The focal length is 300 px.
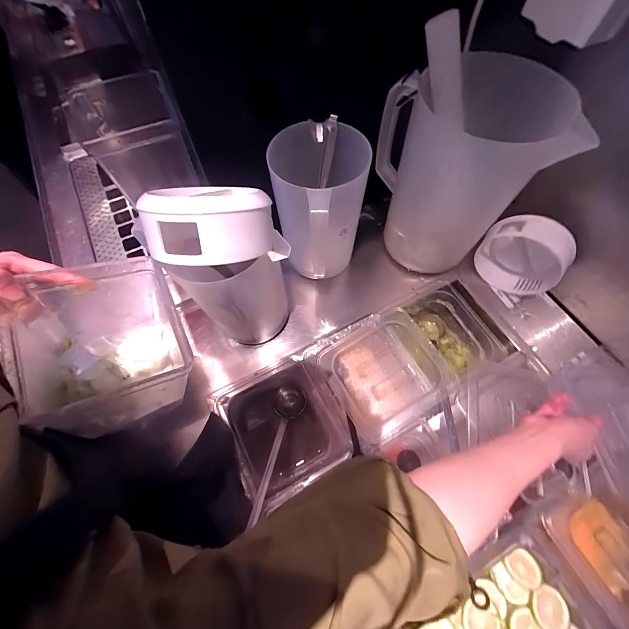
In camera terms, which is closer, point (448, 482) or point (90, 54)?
point (448, 482)

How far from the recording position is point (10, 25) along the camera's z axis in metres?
0.988

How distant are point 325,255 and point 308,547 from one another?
1.320 feet

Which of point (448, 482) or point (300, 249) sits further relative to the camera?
point (300, 249)

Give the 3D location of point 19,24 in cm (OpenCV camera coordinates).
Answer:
(-98.1, -96.4, 98.5)

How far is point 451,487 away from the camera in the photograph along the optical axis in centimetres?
26.5

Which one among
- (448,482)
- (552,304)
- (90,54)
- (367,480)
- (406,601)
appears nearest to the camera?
(406,601)

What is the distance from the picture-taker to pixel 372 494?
0.231 m

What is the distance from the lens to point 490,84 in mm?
395

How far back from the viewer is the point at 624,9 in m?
0.303

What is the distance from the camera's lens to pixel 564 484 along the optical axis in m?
0.399

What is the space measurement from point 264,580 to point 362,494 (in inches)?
3.77

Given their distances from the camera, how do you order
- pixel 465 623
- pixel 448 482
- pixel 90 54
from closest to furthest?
1. pixel 448 482
2. pixel 465 623
3. pixel 90 54

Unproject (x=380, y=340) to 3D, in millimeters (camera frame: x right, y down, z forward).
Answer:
(112, 44, 504)

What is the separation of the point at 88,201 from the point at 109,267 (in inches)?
19.43

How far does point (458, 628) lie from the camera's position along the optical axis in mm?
365

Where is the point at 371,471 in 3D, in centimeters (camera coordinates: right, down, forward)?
(4.9, 13.4, 25.5)

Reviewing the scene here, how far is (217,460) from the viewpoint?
1.389ft

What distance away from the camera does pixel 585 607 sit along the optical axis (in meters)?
0.371

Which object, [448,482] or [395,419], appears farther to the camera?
[395,419]

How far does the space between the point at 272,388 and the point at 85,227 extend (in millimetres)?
542

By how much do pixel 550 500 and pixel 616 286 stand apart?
0.377 metres

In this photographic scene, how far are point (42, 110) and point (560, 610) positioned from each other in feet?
4.845
